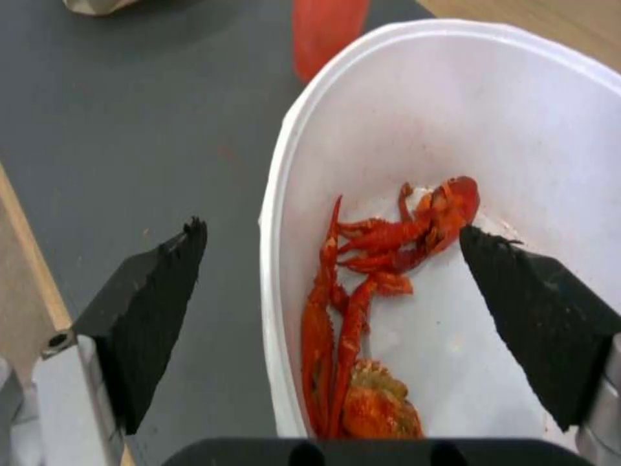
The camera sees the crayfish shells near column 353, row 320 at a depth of 6.8 inches.
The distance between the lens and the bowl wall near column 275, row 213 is 4.5 inches.
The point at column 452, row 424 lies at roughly 6.9 inches from the camera.
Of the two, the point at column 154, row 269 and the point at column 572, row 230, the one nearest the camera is the point at column 154, row 269.
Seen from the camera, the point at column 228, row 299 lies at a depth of 7.8 inches.
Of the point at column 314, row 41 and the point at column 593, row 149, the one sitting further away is the point at column 314, row 41.
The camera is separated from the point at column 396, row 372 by 7.2 inches.
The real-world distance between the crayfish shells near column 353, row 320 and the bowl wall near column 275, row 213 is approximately 3.2 inches.
